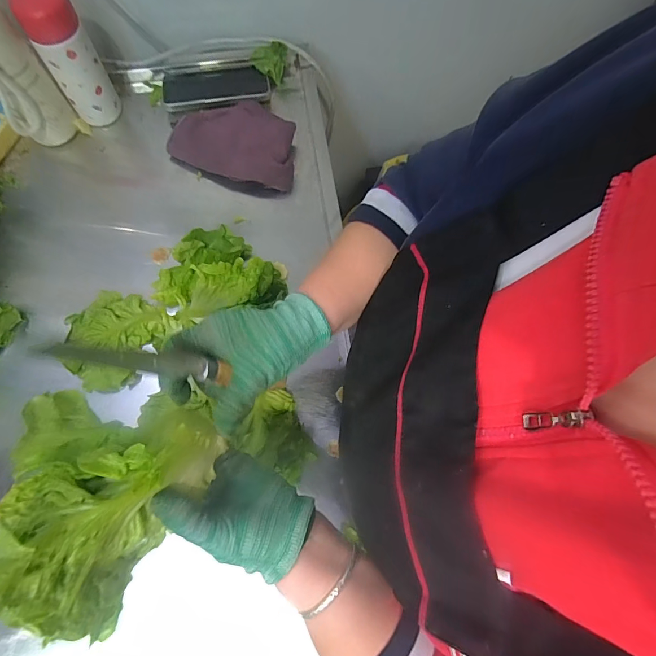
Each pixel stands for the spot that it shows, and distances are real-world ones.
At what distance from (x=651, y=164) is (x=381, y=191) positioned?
0.20m

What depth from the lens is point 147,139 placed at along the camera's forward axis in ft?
2.03

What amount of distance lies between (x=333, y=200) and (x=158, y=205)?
0.57 m

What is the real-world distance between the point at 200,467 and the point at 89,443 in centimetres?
7.6

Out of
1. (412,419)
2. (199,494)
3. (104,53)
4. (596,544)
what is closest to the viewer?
(596,544)

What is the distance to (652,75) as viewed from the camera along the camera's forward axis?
0.19m

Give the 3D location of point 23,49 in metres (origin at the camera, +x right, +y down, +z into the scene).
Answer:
(-0.373, -0.338, 0.446)

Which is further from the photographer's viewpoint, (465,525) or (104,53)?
(104,53)

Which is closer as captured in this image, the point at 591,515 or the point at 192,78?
the point at 591,515

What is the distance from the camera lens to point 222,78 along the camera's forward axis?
0.62 meters

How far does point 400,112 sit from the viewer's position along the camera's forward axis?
0.82 meters

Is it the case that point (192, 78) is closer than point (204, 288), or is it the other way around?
point (204, 288)

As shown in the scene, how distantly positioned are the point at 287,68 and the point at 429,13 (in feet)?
0.75

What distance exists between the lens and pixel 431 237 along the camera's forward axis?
10.51 inches

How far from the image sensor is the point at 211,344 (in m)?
0.27

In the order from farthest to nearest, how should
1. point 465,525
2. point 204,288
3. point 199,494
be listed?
1. point 204,288
2. point 199,494
3. point 465,525

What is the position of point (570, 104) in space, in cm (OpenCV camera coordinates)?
(11.8, -11.0, 20.5)

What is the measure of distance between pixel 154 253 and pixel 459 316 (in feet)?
1.40

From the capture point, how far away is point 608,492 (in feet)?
0.53

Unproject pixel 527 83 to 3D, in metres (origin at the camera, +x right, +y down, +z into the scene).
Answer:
(0.124, -0.154, 0.261)

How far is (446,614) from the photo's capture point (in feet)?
0.67

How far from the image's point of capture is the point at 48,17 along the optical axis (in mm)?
429

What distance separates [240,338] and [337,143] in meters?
0.73
